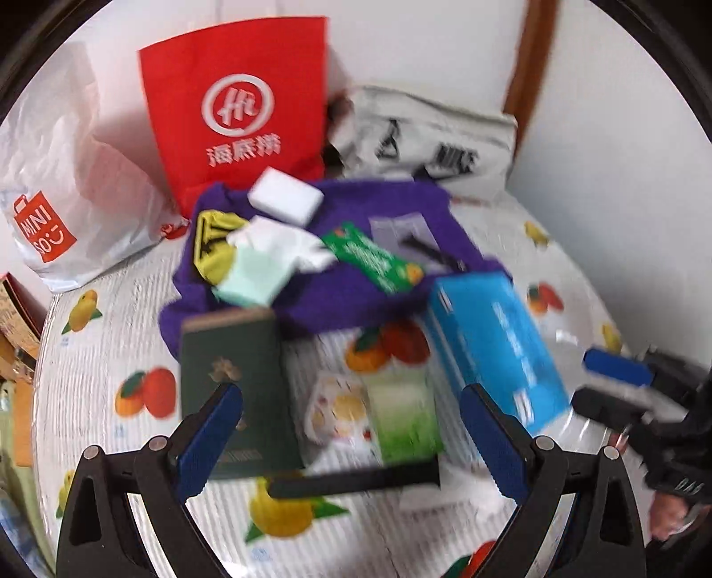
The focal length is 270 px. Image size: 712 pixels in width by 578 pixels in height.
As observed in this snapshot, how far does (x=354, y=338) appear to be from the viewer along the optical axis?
261 mm

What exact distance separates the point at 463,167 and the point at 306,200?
0.261 m

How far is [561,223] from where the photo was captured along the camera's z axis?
0.492m

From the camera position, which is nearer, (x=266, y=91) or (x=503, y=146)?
(x=266, y=91)

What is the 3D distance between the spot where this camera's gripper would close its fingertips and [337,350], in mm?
123

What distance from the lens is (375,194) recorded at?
0.371 meters

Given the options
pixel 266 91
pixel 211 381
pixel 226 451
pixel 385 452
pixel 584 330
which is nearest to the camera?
pixel 226 451

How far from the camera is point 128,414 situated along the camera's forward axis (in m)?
0.185

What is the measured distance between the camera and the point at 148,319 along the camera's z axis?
245mm

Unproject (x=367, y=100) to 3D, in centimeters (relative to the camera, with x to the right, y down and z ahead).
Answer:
(2.2, -29.4, 30.2)

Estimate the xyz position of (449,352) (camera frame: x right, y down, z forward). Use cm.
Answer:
(9.0, 4.0, 23.7)

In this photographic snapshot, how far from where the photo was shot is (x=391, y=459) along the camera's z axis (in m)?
0.182

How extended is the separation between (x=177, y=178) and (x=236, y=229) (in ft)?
0.428

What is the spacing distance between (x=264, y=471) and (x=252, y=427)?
0.095 feet

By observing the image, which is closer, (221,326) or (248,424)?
(248,424)

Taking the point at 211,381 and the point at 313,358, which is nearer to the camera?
the point at 211,381

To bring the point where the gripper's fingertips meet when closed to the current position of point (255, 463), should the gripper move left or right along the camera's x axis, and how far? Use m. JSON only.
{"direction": "left", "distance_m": 0.057}

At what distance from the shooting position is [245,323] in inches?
7.40

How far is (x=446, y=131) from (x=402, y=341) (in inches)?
12.80

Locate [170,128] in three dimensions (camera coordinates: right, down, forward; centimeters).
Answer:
(-22.1, -22.1, 22.4)

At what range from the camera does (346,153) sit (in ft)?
1.211

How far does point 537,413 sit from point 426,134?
1.236 feet

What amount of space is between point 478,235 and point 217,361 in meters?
0.385

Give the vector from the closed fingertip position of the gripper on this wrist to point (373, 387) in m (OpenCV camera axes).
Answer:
(0.017, 0.028, 0.081)

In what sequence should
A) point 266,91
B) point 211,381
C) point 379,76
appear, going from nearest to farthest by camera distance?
point 211,381
point 266,91
point 379,76

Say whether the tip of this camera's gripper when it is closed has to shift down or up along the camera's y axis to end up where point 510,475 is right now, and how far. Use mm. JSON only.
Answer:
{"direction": "down", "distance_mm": 17}

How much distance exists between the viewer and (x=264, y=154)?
31.2cm
